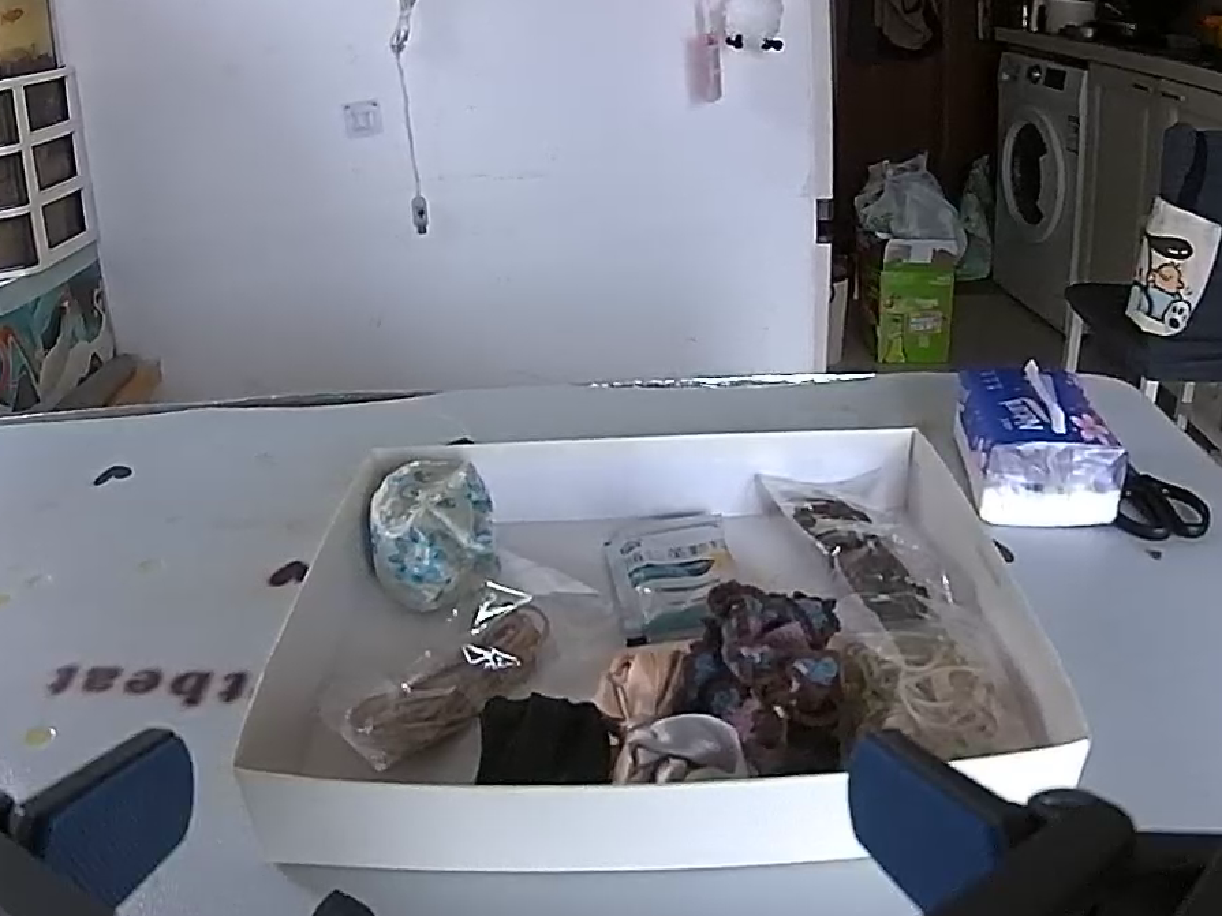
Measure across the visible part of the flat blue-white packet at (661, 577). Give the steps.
Real size ~ 6.5 cm
Opposite edges: (609, 585), (734, 568)
Apparent size = sqrt((734 - 609)**2 + (585 - 568)**2) = 126 px
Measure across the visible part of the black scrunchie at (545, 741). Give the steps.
Real size ~ 5.9 cm
Opposite edges: (479, 739), (620, 739)
Apparent size = 620 - 479 = 141 px
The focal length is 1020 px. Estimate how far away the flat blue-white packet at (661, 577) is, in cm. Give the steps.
Depth = focal length * real size / apparent size = 1020 * 6.5 / 126 = 52.6 cm
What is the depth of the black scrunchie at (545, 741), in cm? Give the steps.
Depth = focal length * real size / apparent size = 1020 * 5.9 / 141 = 42.7 cm
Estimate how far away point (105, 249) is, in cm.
155.7
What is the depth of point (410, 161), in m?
1.467
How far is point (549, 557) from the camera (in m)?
0.560
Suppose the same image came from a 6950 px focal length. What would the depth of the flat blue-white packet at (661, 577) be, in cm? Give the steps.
Depth = focal length * real size / apparent size = 6950 * 6.5 / 126 = 358.5 cm
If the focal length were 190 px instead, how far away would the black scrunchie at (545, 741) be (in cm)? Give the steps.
Depth = focal length * real size / apparent size = 190 * 5.9 / 141 = 8.0 cm
